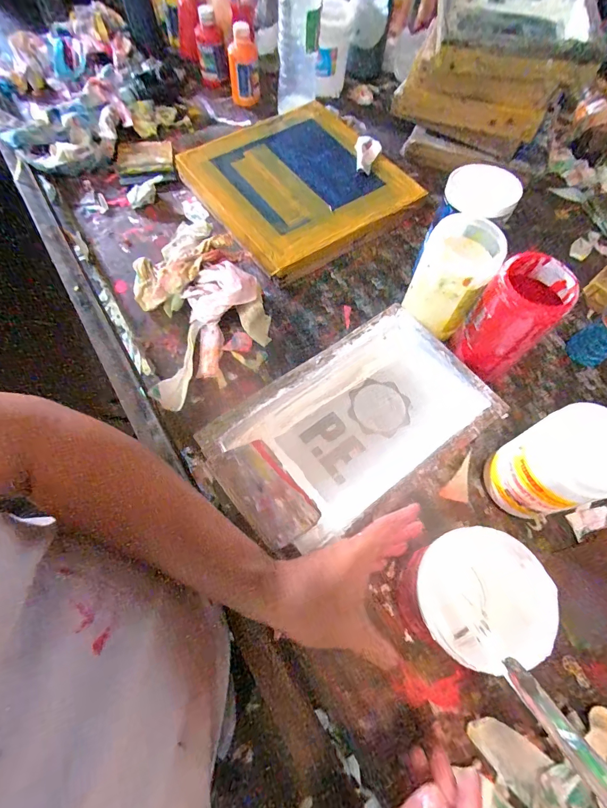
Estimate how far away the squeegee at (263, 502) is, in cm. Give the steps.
Opposite edges: (218, 454), (292, 544)
True size ≈ 13.3 cm
Size in pixels = √((292 − 218)² + (544 − 454)²) = 117 px
Focal length ≈ 390 px
Distance from the camera = focal length × true size ÷ size in pixels = 390 × 13.3 ÷ 117 = 44.3 cm
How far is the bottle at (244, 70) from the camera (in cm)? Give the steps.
Opposite edges: (240, 20), (246, 108)
True size ≈ 18.8 cm
Size in pixels = √((246 − 240)² + (108 − 20)²) = 88 px
Distance from the camera = focal length × true size ÷ size in pixels = 390 × 18.8 ÷ 88 = 83.3 cm
